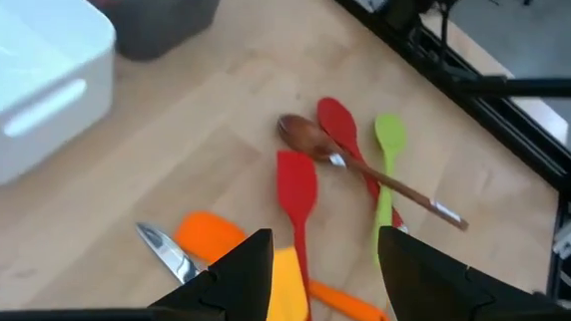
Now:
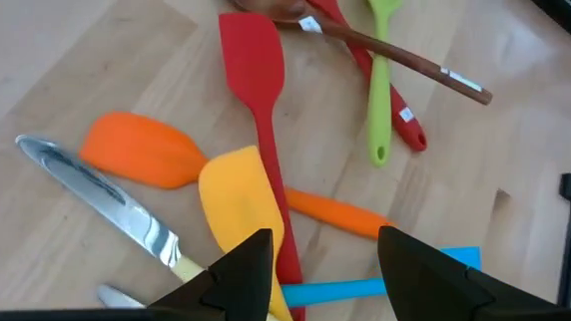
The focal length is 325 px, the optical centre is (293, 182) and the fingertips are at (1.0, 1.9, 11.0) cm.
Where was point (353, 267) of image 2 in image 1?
out of view
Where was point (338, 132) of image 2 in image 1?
[351, 238]
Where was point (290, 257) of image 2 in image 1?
out of view
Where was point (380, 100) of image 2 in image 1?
[384, 219]
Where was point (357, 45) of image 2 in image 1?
[370, 177]
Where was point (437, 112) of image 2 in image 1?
[428, 230]
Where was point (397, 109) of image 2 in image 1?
[397, 225]
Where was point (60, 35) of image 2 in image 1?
[172, 155]
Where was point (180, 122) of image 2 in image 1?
[241, 221]
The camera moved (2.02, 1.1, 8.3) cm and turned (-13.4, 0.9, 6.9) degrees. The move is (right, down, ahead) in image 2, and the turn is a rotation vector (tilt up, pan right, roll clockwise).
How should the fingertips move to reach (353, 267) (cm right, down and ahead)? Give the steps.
Match in image 1: out of view, so can't triangulate
Depth: about 21.7 cm
Right of the camera = (x - centre x) * depth / focal length = (353 - 293) * 21.7 / 325 = 4.0 cm
Down from the camera = (y - centre y) * depth / focal length = (267 - 182) * 21.7 / 325 = 5.7 cm
From the fingertips = (right, down, depth) - fingertips = (4.0, 5.7, 21.7) - (1.0, 1.9, 11.0) = (3.0, 3.8, 10.7) cm
Would the fingertips close on that exact spot? no
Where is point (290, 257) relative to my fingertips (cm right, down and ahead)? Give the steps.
Match in image 1: out of view, so can't triangulate
Depth: about 19.5 cm
Right of the camera = (x - centre x) * depth / focal length = (290 - 293) * 19.5 / 325 = -0.2 cm
Down from the camera = (y - centre y) * depth / focal length = (257 - 182) * 19.5 / 325 = 4.5 cm
From the fingertips = (right, down, depth) - fingertips = (-0.2, 4.5, 19.5) - (1.0, 1.9, 11.0) = (-1.2, 2.6, 8.5) cm
Would the fingertips close on that exact spot? no
